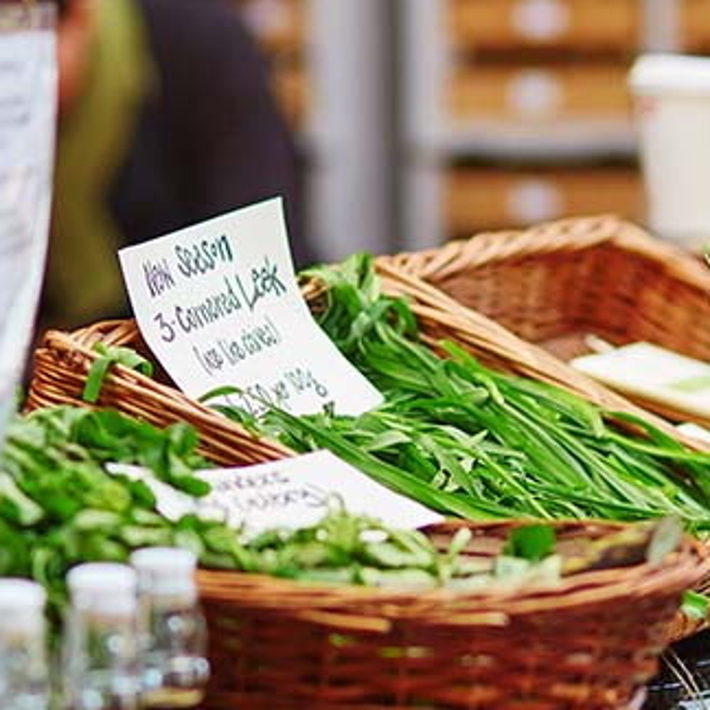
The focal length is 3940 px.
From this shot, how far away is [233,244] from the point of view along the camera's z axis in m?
3.32

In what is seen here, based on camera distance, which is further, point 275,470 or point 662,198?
point 662,198

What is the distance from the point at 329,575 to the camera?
2.57 meters

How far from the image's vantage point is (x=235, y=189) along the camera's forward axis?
841cm

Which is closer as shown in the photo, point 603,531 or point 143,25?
point 603,531

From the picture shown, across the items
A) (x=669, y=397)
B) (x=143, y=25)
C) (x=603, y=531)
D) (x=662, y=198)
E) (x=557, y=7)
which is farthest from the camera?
(x=557, y=7)

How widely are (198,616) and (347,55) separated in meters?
9.67

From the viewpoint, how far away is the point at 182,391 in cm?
317

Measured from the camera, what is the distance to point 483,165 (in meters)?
12.0

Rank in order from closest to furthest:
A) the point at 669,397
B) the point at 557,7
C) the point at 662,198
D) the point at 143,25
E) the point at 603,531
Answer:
the point at 603,531 < the point at 669,397 < the point at 662,198 < the point at 143,25 < the point at 557,7

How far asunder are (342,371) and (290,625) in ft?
3.02

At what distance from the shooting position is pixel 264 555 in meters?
2.60

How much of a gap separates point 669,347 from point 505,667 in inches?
77.5

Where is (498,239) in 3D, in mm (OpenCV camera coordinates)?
(153, -122, 4190)

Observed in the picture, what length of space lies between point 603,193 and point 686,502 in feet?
27.6

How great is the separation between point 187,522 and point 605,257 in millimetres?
1819

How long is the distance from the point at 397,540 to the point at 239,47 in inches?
232

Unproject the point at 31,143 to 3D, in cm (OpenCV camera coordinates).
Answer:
(-20, -13, 239)

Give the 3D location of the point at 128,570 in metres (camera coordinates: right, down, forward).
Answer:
(-0.13, 0.13, 2.33)

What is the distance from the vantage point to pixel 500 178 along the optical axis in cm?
1181

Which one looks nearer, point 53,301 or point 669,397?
point 669,397

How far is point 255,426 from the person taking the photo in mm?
3131

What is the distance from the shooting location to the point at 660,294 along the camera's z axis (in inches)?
173
